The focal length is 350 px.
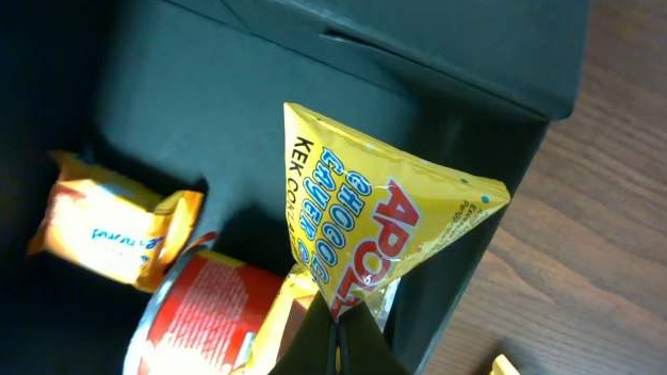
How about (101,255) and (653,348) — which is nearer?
(101,255)

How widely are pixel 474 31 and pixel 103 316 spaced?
0.741 ft

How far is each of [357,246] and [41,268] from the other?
20.8 centimetres

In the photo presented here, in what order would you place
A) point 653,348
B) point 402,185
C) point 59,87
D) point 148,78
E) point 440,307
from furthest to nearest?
point 653,348 > point 148,78 > point 59,87 > point 440,307 > point 402,185

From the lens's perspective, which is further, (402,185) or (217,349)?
(217,349)

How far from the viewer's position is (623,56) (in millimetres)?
180

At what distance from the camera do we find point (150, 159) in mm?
192

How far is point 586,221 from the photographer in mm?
196

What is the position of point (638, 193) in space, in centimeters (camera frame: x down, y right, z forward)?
(0.3, 17.1, 19.3)

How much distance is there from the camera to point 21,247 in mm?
177

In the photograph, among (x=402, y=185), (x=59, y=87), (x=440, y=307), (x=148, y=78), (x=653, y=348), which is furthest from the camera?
(x=653, y=348)

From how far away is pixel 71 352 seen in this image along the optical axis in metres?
0.166

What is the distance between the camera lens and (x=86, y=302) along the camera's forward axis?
19.3cm

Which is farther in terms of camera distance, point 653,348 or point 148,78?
point 653,348

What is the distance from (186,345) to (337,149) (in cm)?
11.2

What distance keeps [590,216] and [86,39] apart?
28.3 centimetres

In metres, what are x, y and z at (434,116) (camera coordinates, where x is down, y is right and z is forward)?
(-0.038, 0.053, 0.183)

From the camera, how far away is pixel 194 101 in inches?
7.32

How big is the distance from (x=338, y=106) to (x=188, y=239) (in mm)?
112

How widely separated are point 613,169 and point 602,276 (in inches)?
2.50

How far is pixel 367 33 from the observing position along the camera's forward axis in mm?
103

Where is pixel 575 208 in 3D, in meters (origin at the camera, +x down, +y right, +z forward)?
(0.012, 0.138, 0.195)

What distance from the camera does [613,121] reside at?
0.610ft
